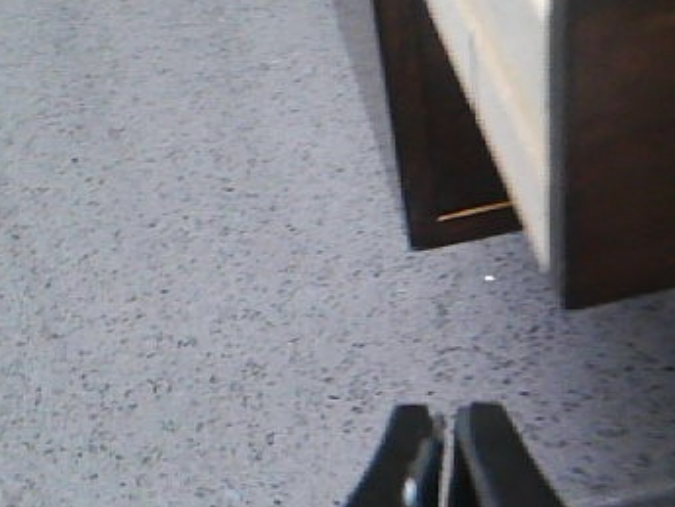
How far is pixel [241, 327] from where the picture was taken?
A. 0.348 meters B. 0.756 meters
A
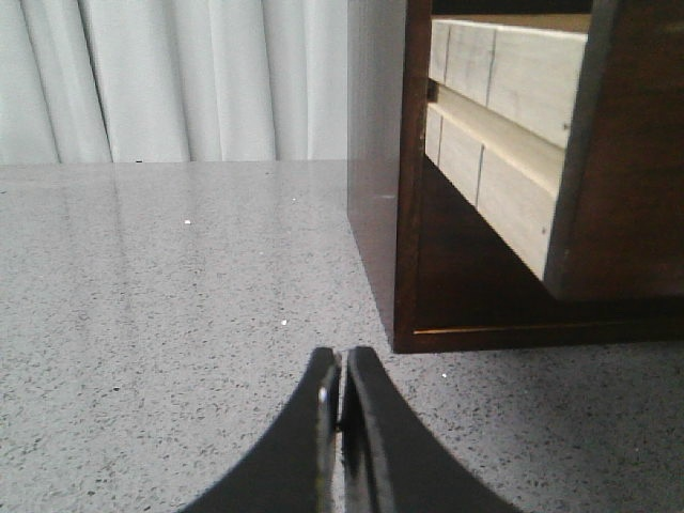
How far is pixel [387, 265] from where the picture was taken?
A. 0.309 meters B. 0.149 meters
A
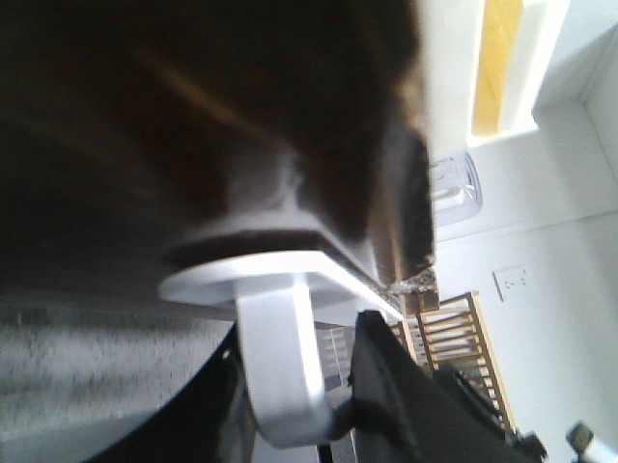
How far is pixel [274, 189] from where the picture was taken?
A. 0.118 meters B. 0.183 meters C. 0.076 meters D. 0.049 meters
C
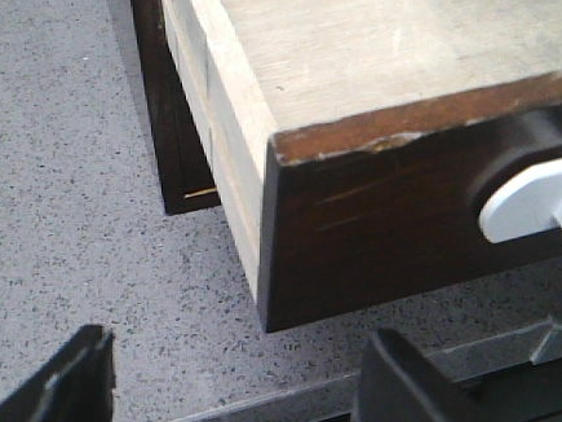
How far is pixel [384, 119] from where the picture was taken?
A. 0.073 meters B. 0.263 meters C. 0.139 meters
C
